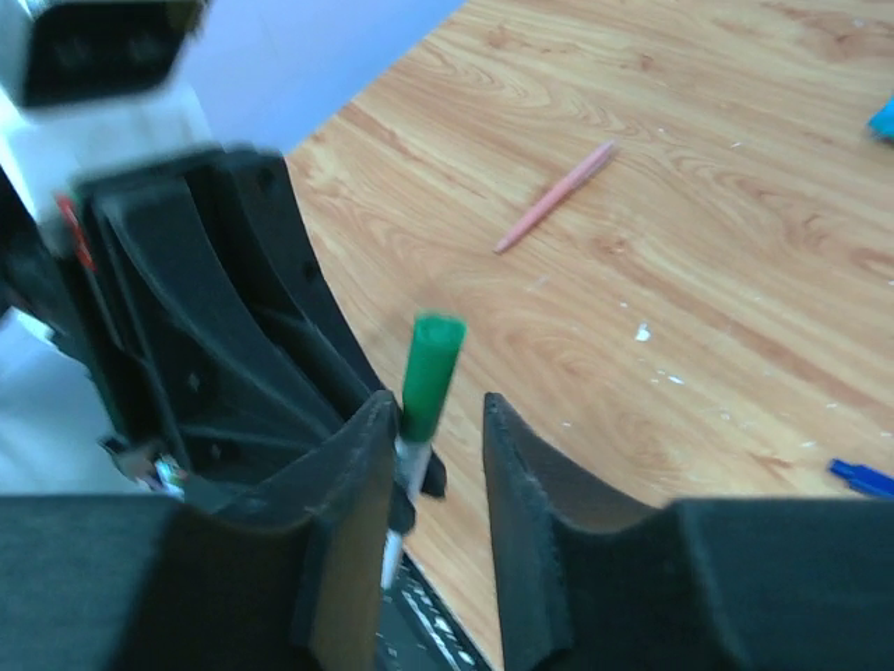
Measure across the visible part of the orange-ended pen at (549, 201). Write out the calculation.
Actual size ≈ 14.2 cm
Opposite edges: (495, 250), (613, 145)
Apparent size = √((613 - 495)² + (250 - 145)²) = 158 px
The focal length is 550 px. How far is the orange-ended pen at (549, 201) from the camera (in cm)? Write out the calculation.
Distance from the camera = focal length × actual size / apparent size = 550 × 14.2 / 158 = 49.4 cm
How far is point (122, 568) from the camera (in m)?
0.031
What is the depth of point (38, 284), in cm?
18.9
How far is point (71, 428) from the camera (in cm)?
54.5
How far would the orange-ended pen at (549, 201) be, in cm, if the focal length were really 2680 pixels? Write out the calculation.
Distance from the camera = focal length × actual size / apparent size = 2680 × 14.2 / 158 = 240.9 cm
